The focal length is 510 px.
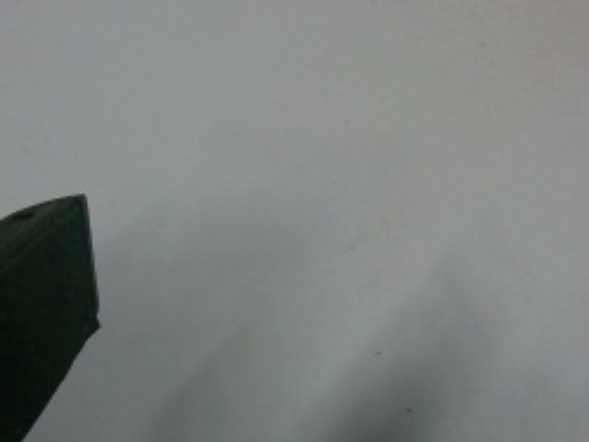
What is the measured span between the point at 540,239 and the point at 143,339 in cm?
12.1

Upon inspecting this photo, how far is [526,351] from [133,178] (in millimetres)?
122

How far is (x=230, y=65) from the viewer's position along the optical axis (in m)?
0.188

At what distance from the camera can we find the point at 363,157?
17.1 centimetres

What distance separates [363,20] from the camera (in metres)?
0.213

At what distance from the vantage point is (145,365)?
0.126 meters

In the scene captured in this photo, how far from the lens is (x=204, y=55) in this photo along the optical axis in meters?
0.189

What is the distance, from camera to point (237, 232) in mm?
149

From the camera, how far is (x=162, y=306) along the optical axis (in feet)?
0.441

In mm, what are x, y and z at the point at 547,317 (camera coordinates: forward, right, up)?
(146, 72, -27)

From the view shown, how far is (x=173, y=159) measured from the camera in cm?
16.1

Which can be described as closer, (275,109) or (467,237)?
(467,237)

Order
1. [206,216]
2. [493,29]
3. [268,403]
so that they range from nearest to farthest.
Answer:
1. [268,403]
2. [206,216]
3. [493,29]

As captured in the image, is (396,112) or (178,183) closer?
(178,183)

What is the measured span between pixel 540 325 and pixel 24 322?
13.0cm

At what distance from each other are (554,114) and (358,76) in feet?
0.252

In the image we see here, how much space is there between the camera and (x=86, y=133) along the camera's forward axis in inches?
6.40

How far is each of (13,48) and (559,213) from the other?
197 mm

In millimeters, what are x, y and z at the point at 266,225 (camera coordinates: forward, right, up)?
(151, -8, -1)

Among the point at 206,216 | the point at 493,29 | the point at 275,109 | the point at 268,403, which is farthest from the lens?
the point at 493,29

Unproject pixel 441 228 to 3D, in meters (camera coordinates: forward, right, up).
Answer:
(0.158, 0.045, -0.002)

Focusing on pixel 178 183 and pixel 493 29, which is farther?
pixel 493 29

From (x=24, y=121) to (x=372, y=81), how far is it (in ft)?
0.398
